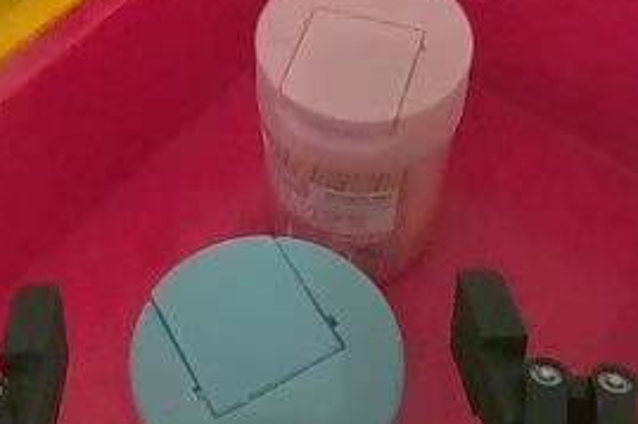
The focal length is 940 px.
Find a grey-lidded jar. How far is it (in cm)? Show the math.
Location: (266, 384)
Endpoints: (131, 365), (402, 365)
Apparent size = 402 - 131 = 271 px
Actual size ≈ 4.8 cm
Depth = focal length · actual size / apparent size = 940 · 4.8 / 271 = 16.6 cm
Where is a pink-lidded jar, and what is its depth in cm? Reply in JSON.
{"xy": [361, 100], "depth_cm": 20.1}
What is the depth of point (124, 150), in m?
0.272
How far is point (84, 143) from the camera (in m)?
0.255
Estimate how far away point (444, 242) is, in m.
0.265
